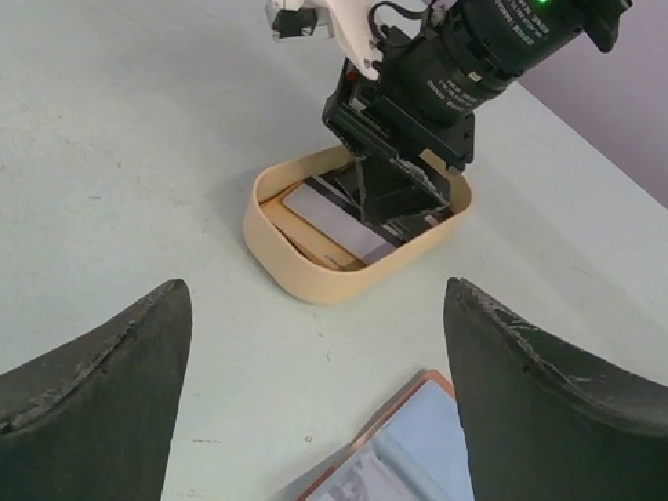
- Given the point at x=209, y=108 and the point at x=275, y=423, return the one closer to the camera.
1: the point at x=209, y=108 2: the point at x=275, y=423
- 2
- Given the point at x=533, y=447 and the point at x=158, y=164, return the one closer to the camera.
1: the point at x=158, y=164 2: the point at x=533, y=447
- 2
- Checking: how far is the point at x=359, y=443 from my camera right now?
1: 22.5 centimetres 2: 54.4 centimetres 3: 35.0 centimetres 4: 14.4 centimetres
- 3
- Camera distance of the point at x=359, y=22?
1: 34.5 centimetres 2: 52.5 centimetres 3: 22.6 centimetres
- 1
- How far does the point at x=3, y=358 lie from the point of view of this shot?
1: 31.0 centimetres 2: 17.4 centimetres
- 1
